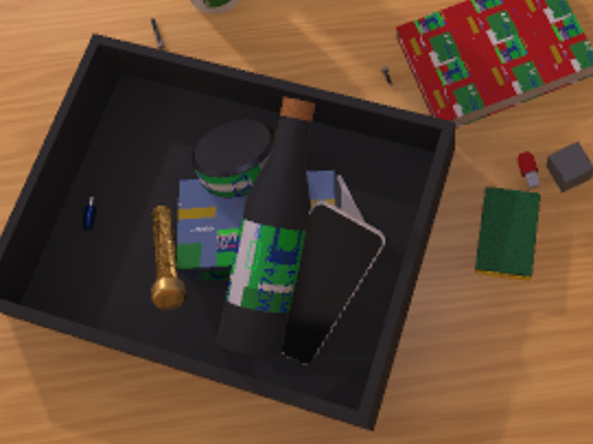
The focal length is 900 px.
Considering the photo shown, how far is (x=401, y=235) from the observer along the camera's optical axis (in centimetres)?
93.0

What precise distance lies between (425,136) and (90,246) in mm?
372

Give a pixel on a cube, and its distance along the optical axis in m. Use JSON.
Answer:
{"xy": [570, 167], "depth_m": 0.888}

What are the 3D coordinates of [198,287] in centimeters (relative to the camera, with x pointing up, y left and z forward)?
(-6.6, 10.0, 95.1)

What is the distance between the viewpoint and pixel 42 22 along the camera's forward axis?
3.533 feet

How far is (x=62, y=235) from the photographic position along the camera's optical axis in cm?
99.2

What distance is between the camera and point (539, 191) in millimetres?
921

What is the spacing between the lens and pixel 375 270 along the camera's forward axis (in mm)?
924

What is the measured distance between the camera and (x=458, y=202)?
0.93 meters

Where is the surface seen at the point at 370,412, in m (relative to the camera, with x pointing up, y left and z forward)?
(-0.168, -0.067, 0.819)

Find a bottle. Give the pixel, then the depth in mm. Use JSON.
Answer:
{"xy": [270, 241], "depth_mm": 812}

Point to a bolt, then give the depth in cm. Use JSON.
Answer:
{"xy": [167, 267], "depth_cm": 88.1}

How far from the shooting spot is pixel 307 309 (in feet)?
2.90

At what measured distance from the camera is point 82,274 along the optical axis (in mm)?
976
